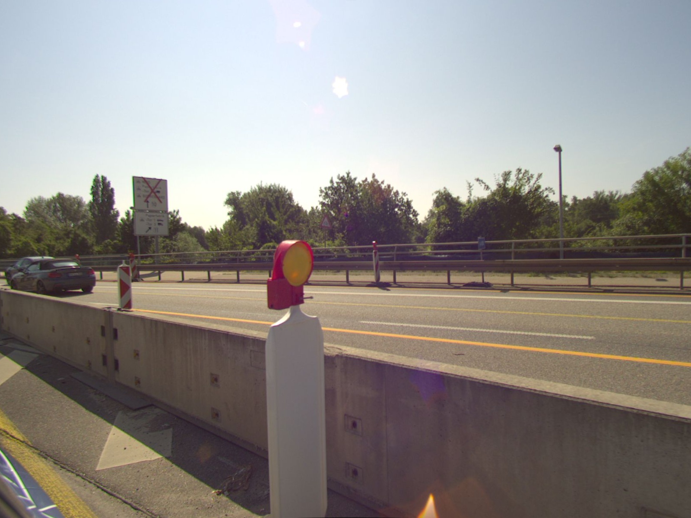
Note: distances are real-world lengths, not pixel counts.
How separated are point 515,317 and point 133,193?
27.1 meters

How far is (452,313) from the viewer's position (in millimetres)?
9428

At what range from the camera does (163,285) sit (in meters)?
22.6

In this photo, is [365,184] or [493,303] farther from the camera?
[365,184]

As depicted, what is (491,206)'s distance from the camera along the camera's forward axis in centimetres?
1732

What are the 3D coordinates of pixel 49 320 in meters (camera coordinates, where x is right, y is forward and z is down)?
(-4.44, 6.57, 0.89)

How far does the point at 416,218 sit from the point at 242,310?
21.9 metres

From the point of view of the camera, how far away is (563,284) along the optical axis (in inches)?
512

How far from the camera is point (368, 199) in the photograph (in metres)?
27.5

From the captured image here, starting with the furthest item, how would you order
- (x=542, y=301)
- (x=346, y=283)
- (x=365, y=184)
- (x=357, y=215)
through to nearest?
(x=365, y=184), (x=357, y=215), (x=346, y=283), (x=542, y=301)

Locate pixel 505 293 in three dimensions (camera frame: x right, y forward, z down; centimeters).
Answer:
(461, 1230, 96)

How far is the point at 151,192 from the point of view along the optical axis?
29.9 metres

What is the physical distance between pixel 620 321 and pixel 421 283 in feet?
27.7

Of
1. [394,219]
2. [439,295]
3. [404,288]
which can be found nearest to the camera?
[439,295]

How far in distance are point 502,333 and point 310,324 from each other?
377 cm

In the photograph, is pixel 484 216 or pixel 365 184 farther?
pixel 365 184

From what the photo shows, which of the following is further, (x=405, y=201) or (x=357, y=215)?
(x=405, y=201)

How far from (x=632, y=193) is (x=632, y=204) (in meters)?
0.40

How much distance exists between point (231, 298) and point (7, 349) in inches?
285

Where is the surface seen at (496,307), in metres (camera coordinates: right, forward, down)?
(3.51, 9.95, 1.08)

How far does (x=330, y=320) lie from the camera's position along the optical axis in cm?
925

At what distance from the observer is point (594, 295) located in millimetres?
10979

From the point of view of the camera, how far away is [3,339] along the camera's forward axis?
870 centimetres
